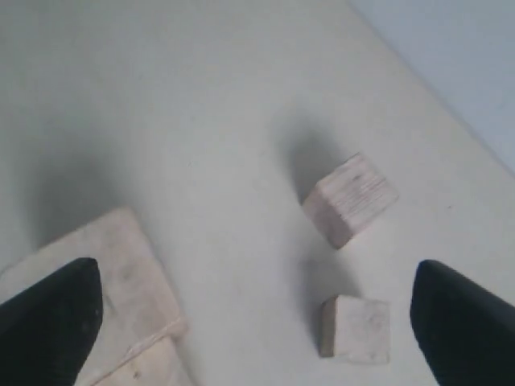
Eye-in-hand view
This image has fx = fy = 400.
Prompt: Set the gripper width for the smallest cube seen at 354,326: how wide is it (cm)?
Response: The smallest cube seen at 354,326 has a width of 5.4 centimeters.

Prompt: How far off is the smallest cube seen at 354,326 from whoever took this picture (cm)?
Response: The distance from the camera to the smallest cube seen at 354,326 is 27.7 centimeters.

